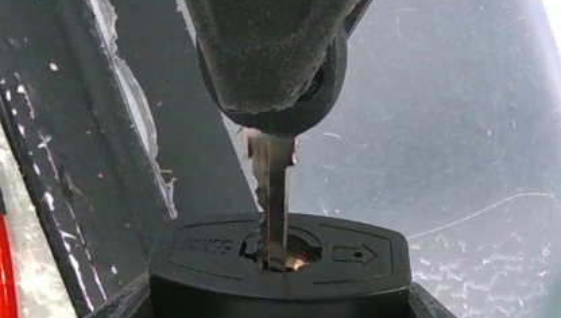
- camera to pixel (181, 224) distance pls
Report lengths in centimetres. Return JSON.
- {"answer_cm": 13.5}
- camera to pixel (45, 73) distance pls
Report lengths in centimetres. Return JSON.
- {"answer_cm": 33.5}
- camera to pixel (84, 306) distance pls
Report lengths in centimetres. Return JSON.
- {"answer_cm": 31.5}
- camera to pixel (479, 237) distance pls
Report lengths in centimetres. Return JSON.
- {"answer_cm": 46.7}
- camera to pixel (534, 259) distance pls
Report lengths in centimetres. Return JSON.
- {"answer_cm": 49.5}
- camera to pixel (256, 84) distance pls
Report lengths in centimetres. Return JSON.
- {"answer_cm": 9.5}
